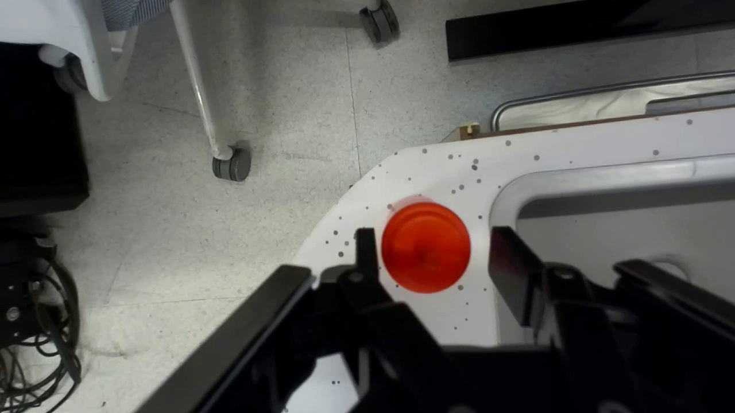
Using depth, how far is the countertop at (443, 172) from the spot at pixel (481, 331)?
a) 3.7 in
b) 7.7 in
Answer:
a
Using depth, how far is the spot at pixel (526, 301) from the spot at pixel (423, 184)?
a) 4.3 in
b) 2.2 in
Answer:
a
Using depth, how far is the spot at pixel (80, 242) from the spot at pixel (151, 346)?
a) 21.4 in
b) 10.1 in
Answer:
b
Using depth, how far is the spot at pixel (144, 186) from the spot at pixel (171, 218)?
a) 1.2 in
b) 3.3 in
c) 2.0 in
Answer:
b
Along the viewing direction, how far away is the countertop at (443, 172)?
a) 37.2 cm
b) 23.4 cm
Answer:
b
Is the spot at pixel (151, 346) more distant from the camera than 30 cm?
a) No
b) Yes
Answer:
b
